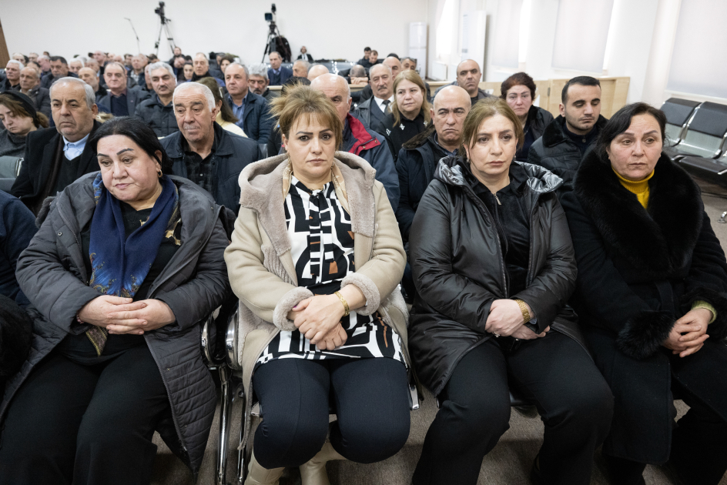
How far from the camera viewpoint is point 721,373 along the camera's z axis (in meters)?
1.37

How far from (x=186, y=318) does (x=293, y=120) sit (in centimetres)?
75

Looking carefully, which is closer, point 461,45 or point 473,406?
point 473,406

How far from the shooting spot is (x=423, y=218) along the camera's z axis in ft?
5.28

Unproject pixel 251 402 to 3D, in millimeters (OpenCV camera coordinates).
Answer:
(-342, 488, 1380)

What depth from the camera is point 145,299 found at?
58.1 inches

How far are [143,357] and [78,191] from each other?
0.63 metres

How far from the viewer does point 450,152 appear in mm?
2496

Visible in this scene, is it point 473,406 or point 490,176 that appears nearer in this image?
point 473,406

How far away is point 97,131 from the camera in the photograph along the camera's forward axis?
5.12ft

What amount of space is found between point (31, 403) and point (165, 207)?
698mm

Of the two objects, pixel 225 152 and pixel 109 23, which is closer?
pixel 225 152

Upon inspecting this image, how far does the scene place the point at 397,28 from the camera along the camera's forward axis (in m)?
14.2

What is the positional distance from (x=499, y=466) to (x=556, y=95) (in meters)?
5.21

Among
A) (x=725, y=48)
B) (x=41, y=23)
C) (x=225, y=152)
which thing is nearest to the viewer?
(x=225, y=152)

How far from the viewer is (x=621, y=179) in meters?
1.63

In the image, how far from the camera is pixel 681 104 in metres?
4.59

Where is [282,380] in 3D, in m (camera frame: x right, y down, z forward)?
(-0.24, 0.40, 1.31)

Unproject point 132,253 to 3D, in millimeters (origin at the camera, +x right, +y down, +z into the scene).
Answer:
(-764, 37, 1493)

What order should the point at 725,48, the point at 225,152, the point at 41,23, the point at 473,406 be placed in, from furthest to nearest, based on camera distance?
the point at 41,23, the point at 725,48, the point at 225,152, the point at 473,406

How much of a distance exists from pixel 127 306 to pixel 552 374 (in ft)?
4.32

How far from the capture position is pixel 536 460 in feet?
5.08

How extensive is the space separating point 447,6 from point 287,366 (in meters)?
12.5
